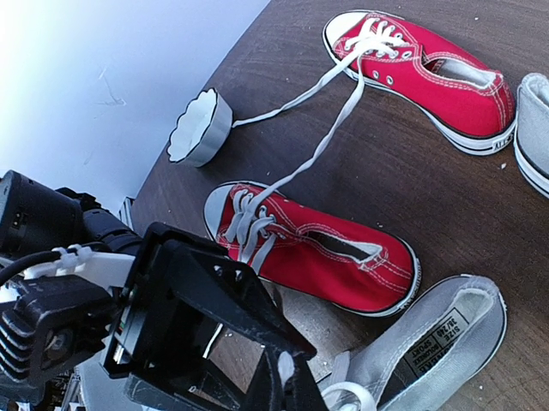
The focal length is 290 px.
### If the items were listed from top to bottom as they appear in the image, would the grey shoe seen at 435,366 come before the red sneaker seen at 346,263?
no

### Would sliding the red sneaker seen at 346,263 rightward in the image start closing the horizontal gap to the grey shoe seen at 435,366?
yes

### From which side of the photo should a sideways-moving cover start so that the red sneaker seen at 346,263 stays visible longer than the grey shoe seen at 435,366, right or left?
right

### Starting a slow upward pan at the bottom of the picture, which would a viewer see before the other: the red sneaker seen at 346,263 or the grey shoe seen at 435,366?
the grey shoe

